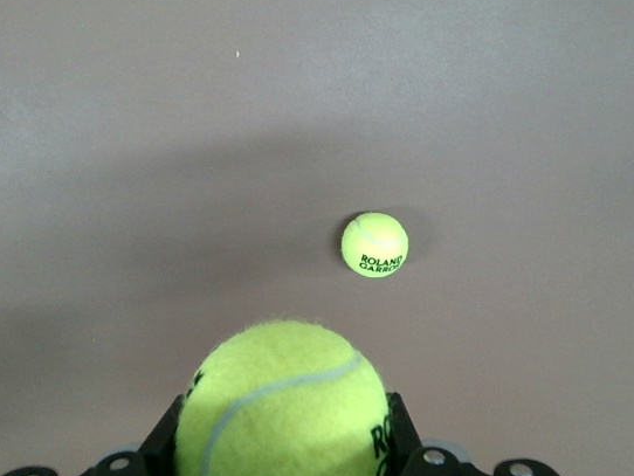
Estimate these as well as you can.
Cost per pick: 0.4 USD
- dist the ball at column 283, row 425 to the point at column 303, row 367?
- 17 mm
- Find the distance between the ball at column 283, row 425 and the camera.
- 117 mm
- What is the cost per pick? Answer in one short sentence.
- The cost per pick is 0.4 USD.
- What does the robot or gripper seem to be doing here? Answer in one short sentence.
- It seems to be picking up or placing tennis balls.
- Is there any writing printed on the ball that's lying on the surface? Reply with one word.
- Yes
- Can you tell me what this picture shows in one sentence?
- A black gripper holds a yellow-green tennis ball above a plain greyish surface, where another tennis ball with Roland Garros printed on it is lying.
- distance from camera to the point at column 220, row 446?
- 118 mm
